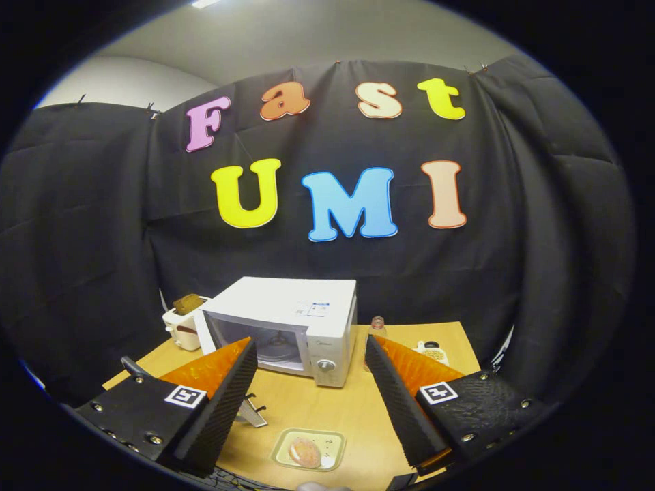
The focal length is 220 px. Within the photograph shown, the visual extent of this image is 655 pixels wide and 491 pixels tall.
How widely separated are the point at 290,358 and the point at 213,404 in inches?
22.46

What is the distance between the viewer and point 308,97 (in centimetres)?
75.1

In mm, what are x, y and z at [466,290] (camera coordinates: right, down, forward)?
(578, 205, 758)

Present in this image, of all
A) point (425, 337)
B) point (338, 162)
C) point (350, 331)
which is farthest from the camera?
point (338, 162)

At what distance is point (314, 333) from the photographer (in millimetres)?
412

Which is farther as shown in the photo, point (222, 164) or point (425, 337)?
point (222, 164)

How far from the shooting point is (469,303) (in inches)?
29.86

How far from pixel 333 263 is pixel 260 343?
44.8 cm

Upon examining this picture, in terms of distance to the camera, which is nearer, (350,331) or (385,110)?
(350,331)

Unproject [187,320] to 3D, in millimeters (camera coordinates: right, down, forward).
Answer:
(-476, 295, 600)

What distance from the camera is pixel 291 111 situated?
2.545 ft

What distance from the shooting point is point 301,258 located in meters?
0.90

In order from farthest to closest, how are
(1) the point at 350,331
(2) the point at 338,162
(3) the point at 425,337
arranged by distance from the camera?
(2) the point at 338,162, (3) the point at 425,337, (1) the point at 350,331

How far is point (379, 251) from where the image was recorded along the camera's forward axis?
2.734 ft

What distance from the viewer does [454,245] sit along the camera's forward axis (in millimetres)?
756

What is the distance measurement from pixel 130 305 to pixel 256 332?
94.4 cm

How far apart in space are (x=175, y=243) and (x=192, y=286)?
0.875 ft

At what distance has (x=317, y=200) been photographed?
84.3 cm

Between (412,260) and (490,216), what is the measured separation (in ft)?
1.30

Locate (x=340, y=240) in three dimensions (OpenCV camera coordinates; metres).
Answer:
(0.050, -0.023, 0.857)

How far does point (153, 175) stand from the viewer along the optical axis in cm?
84.9

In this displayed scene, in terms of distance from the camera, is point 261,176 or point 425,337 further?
point 261,176

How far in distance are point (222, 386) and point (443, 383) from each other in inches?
4.05
